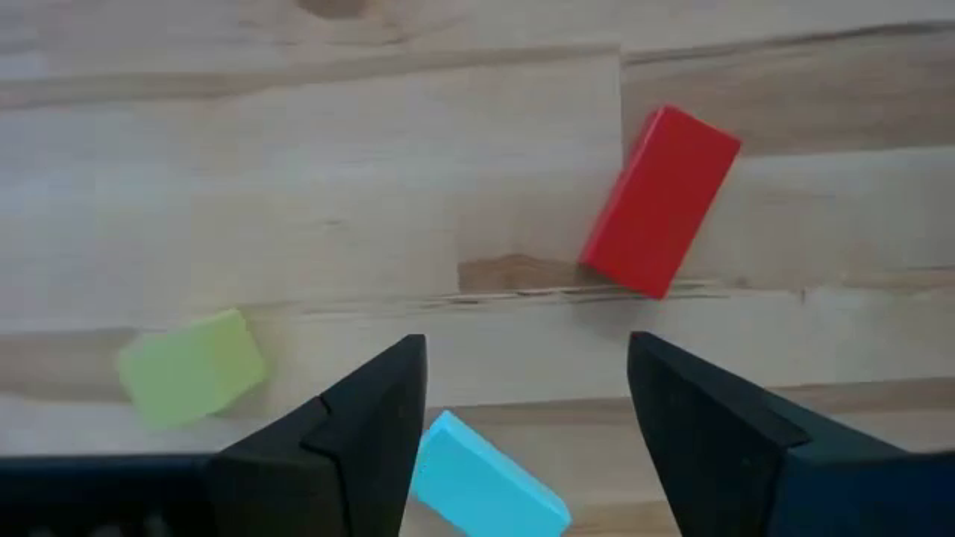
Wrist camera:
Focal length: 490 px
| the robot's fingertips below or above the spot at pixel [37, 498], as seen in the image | above |
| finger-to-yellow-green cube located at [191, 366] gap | 11.8 cm |
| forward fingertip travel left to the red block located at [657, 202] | 6.5 cm |
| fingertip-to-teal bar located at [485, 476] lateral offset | left by 1.1 cm |
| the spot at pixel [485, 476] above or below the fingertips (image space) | below |
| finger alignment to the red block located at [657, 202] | right by 4.7 cm, up by 2.0 cm |
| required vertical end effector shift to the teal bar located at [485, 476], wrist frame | down by 7.9 cm |
